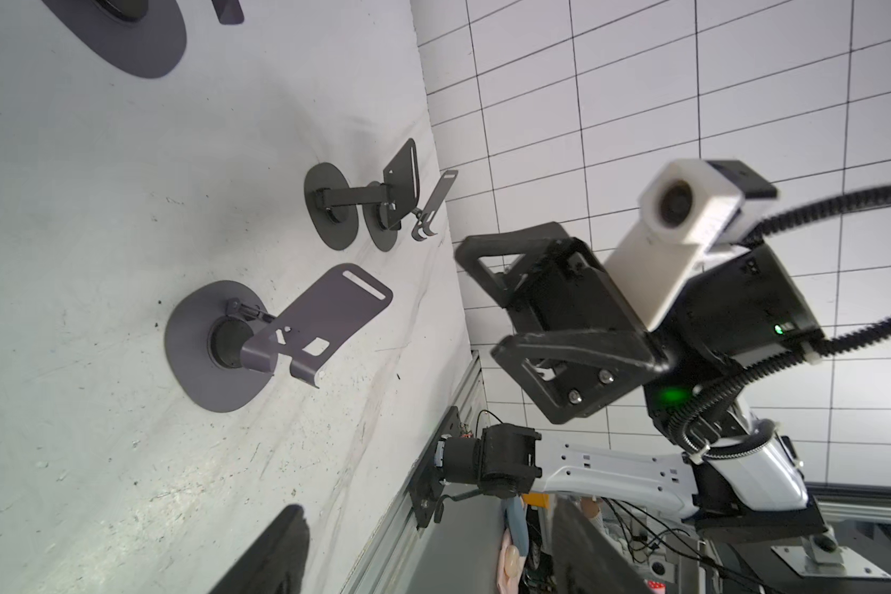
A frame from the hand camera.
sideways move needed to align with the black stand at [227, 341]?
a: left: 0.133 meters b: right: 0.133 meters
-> a
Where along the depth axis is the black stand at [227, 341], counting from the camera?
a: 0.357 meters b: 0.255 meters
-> b
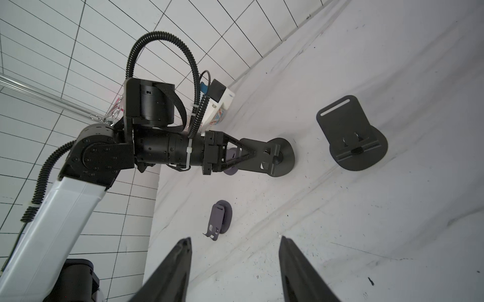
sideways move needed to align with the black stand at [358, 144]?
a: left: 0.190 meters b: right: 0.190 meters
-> b
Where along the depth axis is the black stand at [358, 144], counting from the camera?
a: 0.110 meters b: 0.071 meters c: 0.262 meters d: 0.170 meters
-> c
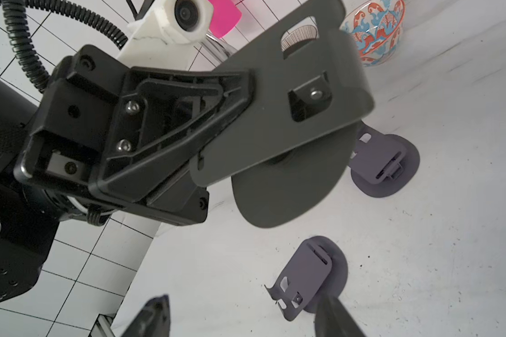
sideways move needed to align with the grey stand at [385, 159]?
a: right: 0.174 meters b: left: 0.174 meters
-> a
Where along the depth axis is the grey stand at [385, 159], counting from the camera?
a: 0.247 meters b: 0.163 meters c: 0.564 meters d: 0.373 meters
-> d
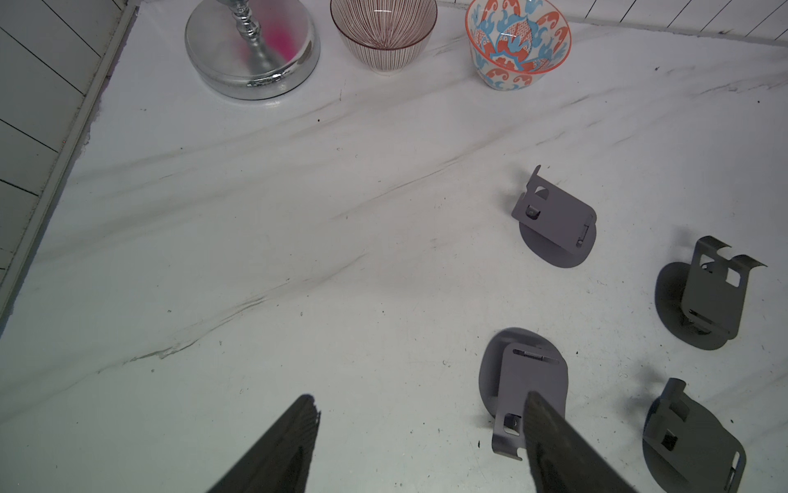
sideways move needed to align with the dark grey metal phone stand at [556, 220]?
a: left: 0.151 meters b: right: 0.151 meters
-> b
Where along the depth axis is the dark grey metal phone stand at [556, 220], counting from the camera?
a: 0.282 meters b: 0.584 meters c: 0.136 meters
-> a
